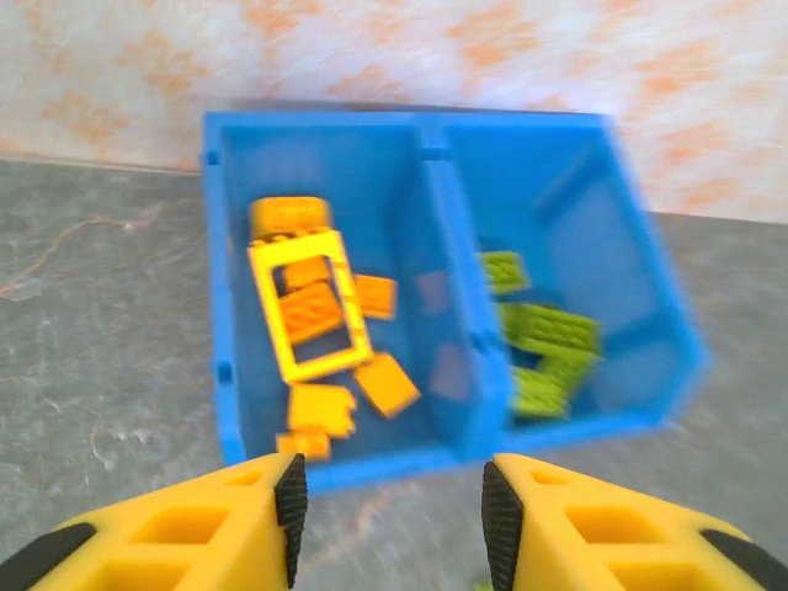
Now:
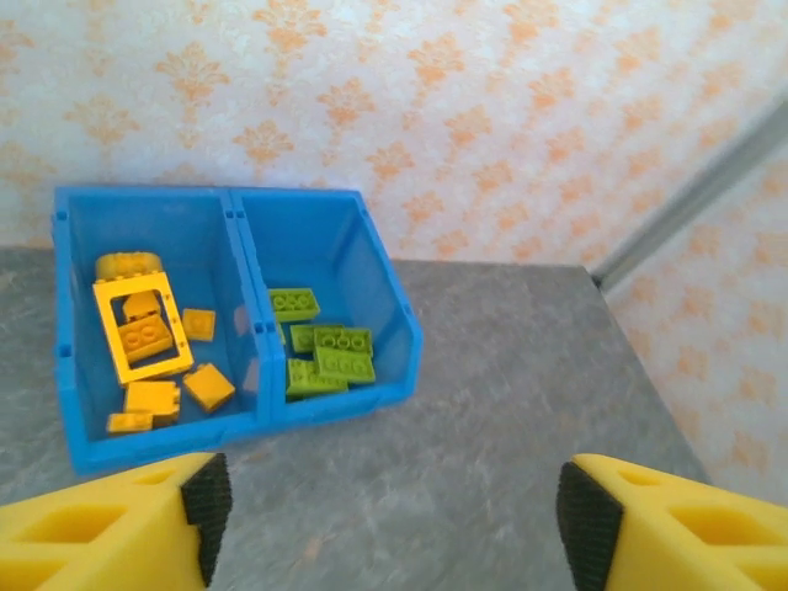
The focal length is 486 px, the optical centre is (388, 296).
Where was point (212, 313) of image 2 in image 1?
[392, 282]
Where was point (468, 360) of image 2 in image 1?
[713, 366]
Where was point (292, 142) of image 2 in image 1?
[535, 36]
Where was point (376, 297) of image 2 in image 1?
[615, 279]
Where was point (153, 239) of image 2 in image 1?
[321, 178]
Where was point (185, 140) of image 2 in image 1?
[379, 31]
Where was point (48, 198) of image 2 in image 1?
[198, 111]
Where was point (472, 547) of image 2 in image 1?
out of view
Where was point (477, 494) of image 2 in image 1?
hidden
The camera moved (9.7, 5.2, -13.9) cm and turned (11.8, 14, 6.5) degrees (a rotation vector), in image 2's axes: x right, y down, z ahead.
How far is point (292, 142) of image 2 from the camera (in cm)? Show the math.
Same point in image 1: (535, 36)
Lens distortion: small
With the camera's turn undone = (535, 36) rotated by (-11.8, -14, -6.5) degrees = (384, 153)
Parallax in x = 384 - 292 = 92 px
Pixels from centre = 384 - 388 = -4 px
Depth = (focal length * move right - pixels from centre * move ahead) / parallax = (486 * 9.7 - (-4) * (-13.9)) / 92 = (4714.2 - 55.6) / 92 = 4658.6 / 92 = 50.6 cm
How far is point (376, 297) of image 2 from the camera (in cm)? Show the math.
Same point in image 1: (615, 279)
Lens distortion: small
With the camera's turn undone = (615, 279) rotated by (-11.8, -14, -6.5) degrees = (486, 360)
Parallax in x = 486 - 376 = 110 px
Pixels from centre = 486 - 388 = 98 px
Depth = (focal length * move right - pixels from centre * move ahead) / parallax = (486 * 9.7 - 98 * (-13.9)) / 110 = (4714.2 - (-1362.2)) / 110 = 6076.4 / 110 = 55.2 cm
